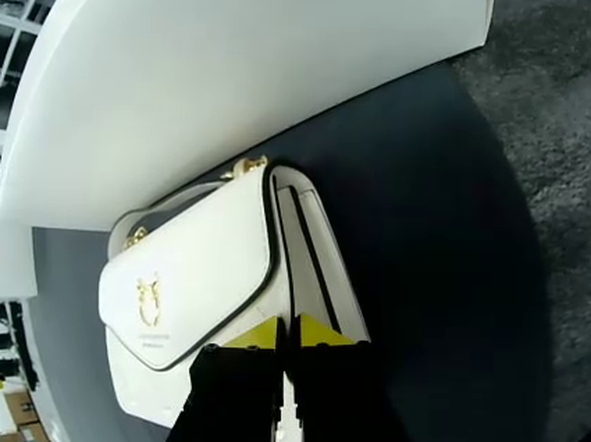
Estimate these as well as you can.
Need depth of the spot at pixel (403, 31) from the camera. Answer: 0.114 m
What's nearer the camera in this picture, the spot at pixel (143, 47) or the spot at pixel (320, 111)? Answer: the spot at pixel (143, 47)
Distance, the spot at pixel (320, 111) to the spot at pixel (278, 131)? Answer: 0.031 m
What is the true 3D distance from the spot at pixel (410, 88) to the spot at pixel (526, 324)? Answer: 0.145 m
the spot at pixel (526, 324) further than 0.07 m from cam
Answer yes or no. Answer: yes
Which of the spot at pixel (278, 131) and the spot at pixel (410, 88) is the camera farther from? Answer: the spot at pixel (278, 131)
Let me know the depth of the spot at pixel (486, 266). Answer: 0.125 m
